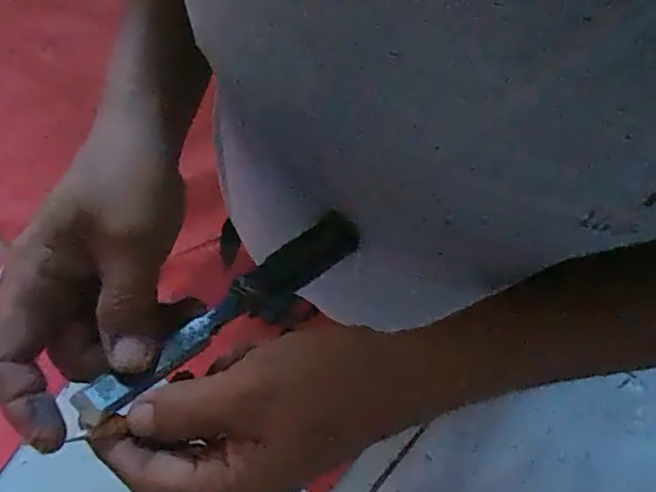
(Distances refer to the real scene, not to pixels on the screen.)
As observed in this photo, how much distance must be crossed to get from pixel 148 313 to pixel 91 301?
38mm

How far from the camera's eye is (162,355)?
0.263 m

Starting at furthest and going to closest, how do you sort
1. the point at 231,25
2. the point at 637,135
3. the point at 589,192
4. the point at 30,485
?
the point at 30,485 > the point at 231,25 > the point at 589,192 > the point at 637,135

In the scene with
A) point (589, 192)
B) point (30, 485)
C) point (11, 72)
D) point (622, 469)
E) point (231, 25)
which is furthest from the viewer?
point (11, 72)

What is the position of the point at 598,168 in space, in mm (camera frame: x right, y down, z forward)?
(107, -31, 220)

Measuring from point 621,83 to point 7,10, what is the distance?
1.908 meters

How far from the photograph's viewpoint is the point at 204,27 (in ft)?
0.930

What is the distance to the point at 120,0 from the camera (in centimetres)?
186.1

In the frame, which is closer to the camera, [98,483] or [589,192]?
[589,192]

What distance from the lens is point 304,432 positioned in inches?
9.01

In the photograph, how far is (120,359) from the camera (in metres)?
0.253

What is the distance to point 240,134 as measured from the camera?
0.349 metres

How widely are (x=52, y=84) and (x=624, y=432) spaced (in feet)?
5.352

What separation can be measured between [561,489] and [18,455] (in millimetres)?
1269

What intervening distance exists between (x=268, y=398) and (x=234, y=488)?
4.1cm

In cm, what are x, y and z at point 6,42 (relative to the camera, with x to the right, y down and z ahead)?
(-92.8, -58.9, 160.1)

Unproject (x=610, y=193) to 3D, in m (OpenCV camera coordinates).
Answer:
(0.117, -0.022, 0.230)

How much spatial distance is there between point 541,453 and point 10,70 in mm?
1638

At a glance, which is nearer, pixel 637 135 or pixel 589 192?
pixel 637 135

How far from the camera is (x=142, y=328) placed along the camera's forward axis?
0.259 m

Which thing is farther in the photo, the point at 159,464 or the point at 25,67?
the point at 25,67

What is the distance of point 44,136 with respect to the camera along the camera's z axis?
154.8 centimetres

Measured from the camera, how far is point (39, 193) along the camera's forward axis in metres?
1.497
